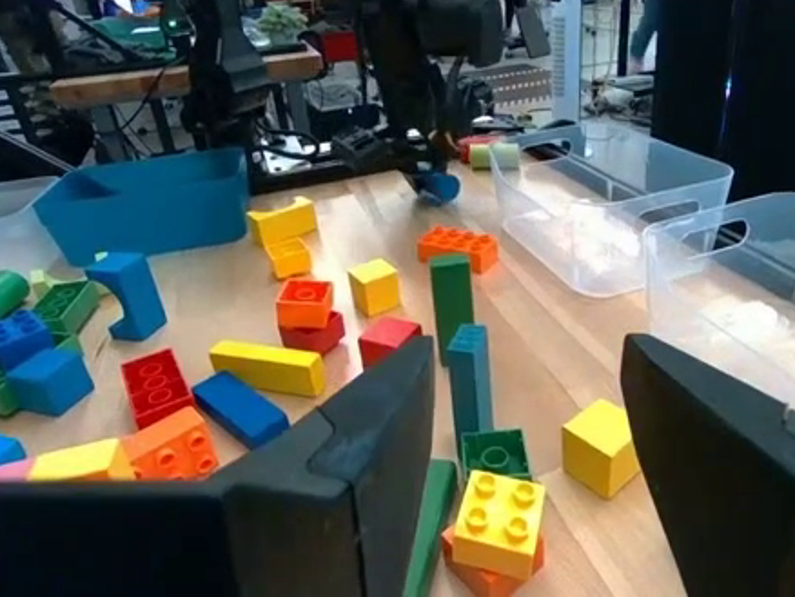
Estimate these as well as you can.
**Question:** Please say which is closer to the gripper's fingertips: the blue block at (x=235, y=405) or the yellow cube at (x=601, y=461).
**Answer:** The yellow cube.

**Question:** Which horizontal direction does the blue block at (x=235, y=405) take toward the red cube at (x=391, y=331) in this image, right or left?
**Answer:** Right.

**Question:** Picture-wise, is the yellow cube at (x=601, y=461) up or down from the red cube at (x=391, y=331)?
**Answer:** Down.

